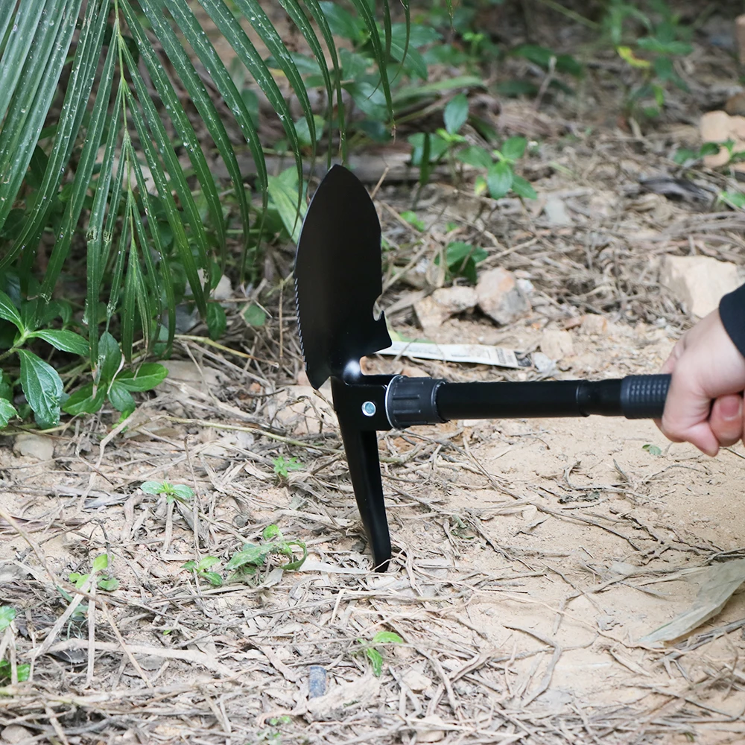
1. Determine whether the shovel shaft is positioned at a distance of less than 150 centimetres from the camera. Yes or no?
Yes.
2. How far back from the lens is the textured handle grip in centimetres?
77.4 centimetres.
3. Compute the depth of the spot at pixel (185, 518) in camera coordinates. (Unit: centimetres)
93.5 centimetres.
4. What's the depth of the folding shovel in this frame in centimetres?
89.2 centimetres.
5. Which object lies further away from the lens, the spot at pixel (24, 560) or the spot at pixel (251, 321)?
The spot at pixel (251, 321).
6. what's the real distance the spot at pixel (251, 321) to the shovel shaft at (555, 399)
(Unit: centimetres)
40.3 centimetres.
